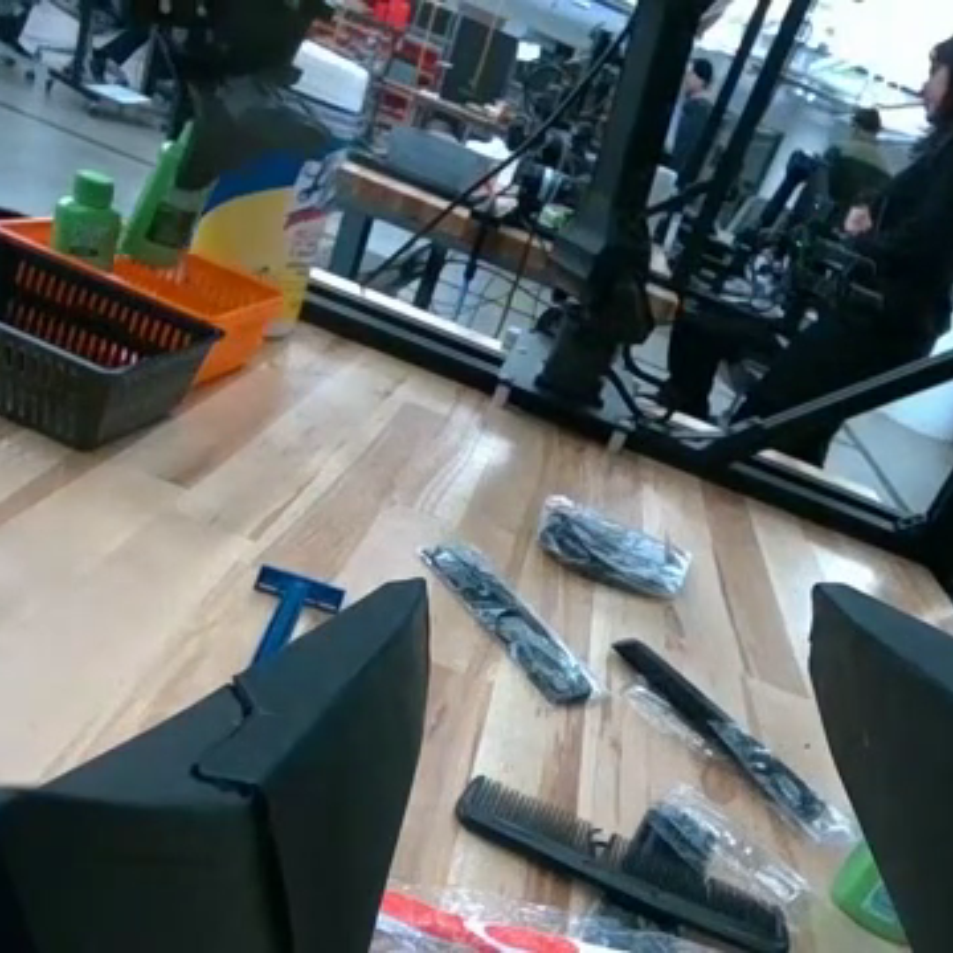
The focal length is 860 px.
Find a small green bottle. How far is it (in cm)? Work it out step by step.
Location: (88, 221)
Endpoints: (79, 257), (100, 174)
Size in pixels = sqrt((100 - 79)^2 + (257 - 174)^2) = 86 px
True size ≈ 5.1 cm
Depth = focal length * true size / size in pixels = 860 * 5.1 / 86 = 51.0 cm
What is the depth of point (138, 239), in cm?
55.4
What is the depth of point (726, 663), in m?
0.489
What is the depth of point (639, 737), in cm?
39.8
